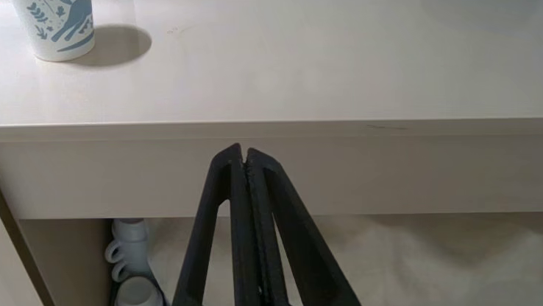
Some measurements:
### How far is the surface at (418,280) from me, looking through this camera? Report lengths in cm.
65 centimeters.

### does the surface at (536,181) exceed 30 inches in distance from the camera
No.

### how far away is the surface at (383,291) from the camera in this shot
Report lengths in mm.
661 millimeters.

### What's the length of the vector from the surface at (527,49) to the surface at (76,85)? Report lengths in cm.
37 centimeters.

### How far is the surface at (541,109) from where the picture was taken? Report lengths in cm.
36 centimeters.

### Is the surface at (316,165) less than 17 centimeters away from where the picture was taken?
No.

